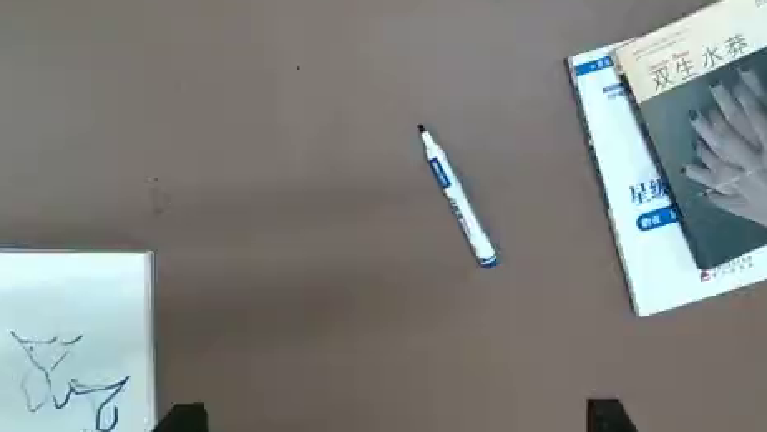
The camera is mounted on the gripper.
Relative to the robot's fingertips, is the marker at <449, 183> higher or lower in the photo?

Higher.

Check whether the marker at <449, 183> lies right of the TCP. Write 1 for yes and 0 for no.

1

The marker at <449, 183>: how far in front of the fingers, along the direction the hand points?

15.8 in forward.

